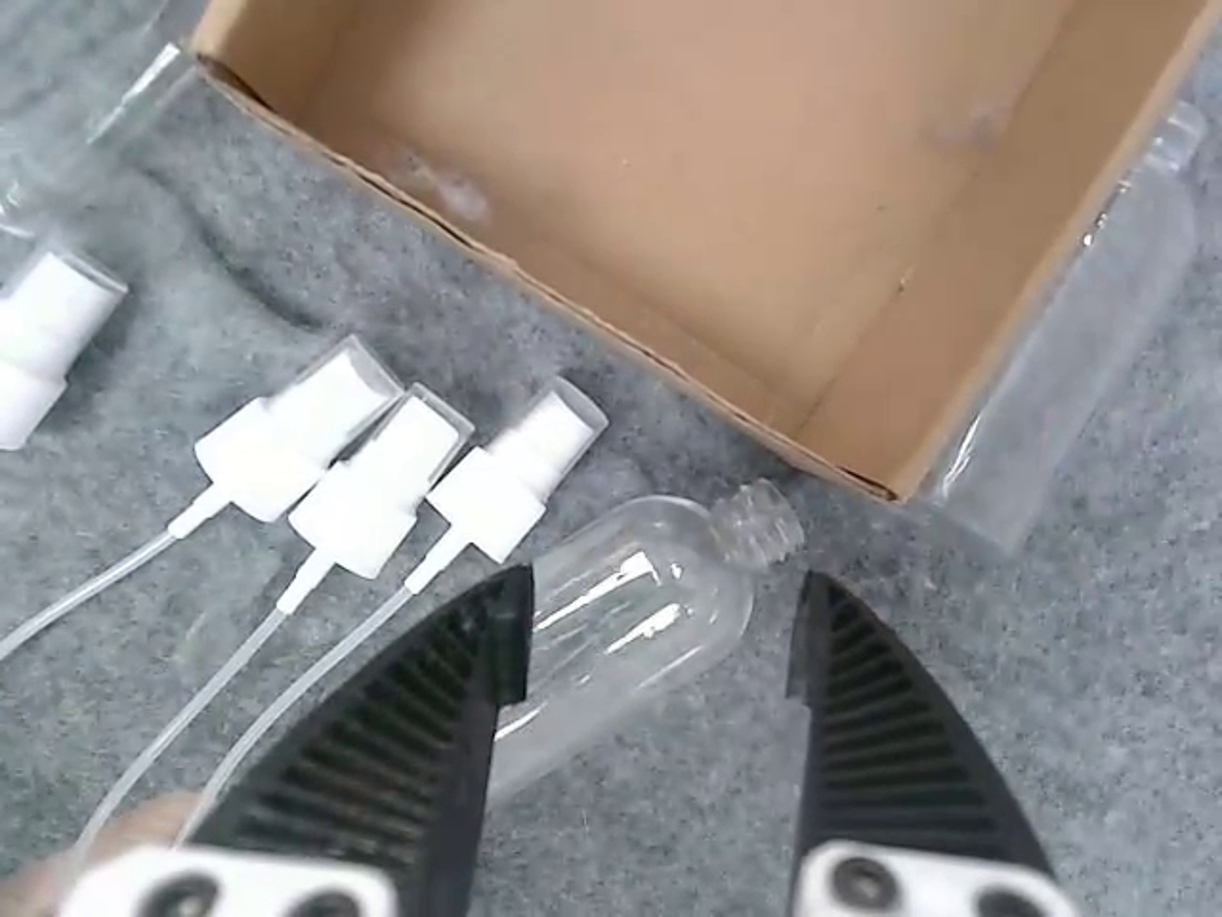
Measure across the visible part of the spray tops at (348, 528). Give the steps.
Actual span ~ 5.6 cm
Endpoints: (290, 593), (451, 414)
Span in the image = sqrt((451 - 290)**2 + (593 - 414)**2) = 241 px
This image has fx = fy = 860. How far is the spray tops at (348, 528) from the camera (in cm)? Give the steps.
Depth = focal length * actual span / span in the image = 860 * 5.6 / 241 = 20.0 cm
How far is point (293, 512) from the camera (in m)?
0.190
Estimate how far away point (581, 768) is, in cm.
22.3
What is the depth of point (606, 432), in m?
0.213
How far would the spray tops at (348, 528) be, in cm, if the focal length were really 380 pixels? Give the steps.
Depth = focal length * actual span / span in the image = 380 * 5.6 / 241 = 8.8 cm
